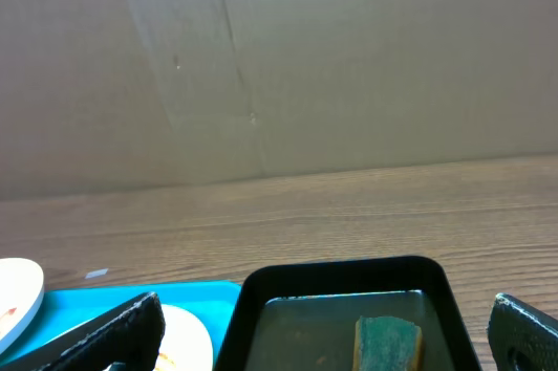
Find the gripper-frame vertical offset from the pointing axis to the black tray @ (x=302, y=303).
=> 17.8 centimeters down
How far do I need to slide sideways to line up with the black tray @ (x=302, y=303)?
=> 2.3 centimeters to the left
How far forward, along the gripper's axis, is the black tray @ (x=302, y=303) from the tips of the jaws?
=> approx. 19.1 centimeters
